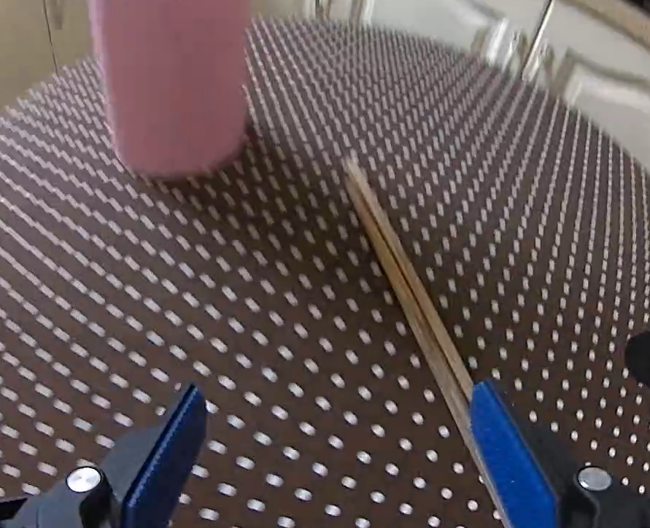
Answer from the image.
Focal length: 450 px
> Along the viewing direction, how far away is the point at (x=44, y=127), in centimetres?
The point at (x=44, y=127) sits about 25.0 centimetres away.
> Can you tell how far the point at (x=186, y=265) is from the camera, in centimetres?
Estimated at 19.9 centimetres.
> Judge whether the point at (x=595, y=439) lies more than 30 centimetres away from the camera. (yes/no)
No
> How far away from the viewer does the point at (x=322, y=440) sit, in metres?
Roughly 0.157 metres.
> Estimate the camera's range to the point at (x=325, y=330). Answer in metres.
I'd say 0.187 metres.
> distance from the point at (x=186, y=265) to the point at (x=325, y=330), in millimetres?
Roughly 70 millimetres.
